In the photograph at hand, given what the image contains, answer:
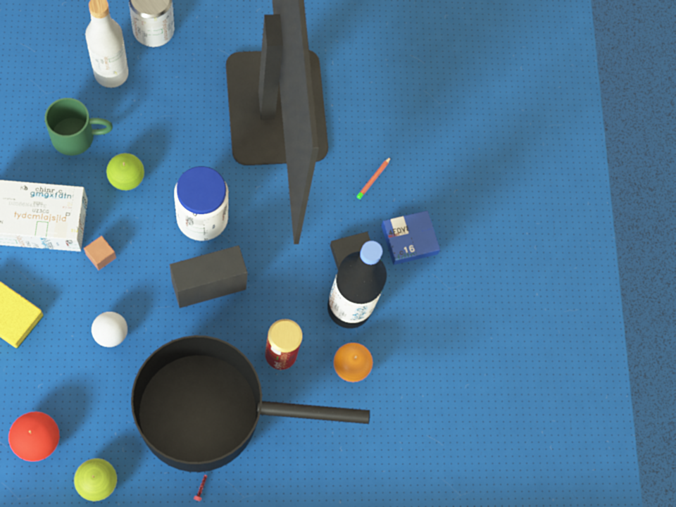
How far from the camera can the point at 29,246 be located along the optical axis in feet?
6.300

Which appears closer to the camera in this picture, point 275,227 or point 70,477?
point 70,477

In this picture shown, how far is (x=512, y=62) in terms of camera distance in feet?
6.986

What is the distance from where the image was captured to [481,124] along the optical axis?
81.97 inches

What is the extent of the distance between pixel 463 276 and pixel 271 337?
392 mm

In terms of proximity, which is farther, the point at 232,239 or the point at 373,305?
the point at 232,239

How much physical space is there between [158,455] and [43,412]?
0.210 meters

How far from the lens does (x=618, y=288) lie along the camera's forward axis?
2.008 m

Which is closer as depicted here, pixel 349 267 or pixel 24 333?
pixel 349 267

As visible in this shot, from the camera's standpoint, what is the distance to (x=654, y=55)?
2.936 m

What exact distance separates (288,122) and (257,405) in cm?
45.3

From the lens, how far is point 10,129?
6.526 ft

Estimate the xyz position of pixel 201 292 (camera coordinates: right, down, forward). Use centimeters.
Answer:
(-22.2, 6.4, 187.2)

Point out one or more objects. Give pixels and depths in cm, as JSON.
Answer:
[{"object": "ball", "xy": [109, 329], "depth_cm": 183.9}, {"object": "mug", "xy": [72, 126], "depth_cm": 199.8}]

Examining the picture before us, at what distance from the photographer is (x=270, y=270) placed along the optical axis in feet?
6.415

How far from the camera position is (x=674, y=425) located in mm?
2632

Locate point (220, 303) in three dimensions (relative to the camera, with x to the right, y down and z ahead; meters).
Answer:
(-0.197, 0.083, 1.929)

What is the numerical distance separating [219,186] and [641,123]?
1.412 meters
